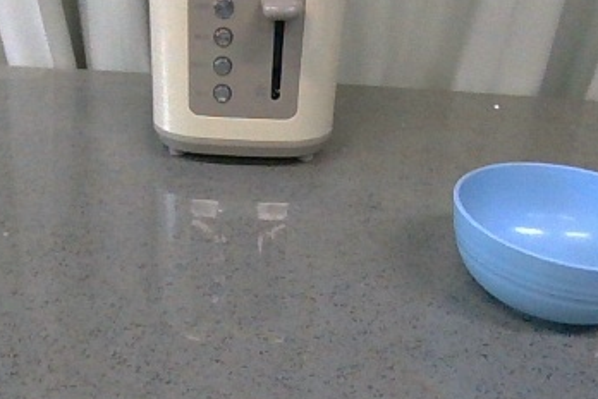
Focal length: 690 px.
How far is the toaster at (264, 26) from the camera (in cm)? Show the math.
Physical span: about 14.7 cm
Opposite edges: (150, 23), (341, 29)
Apparent span = sqrt((341 - 150)^2 + (29 - 23)^2) = 191 px
Distance = focal length * physical span / apparent span = 690 * 14.7 / 191 = 53.1 cm
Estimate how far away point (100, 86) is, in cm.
75.2
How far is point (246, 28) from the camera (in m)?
0.517
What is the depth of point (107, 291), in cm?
40.9
